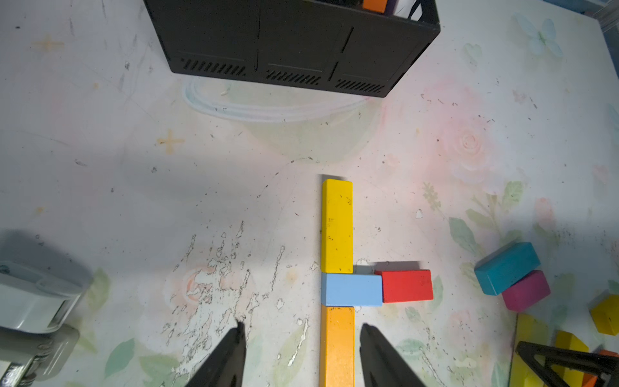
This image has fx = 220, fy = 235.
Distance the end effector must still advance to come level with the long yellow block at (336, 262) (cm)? About 10.3 cm along the axis.
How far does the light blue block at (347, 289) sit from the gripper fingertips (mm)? The gap is 126 mm.
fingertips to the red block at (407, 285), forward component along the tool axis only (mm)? 102 mm more.
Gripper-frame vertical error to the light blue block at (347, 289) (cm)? Shift 7.8 cm down.
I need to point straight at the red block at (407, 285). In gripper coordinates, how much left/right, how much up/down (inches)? Move the gripper 4.2 in right and 3.4 in down.
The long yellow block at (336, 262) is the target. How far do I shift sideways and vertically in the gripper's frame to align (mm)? It's 31 mm right and 58 mm down.
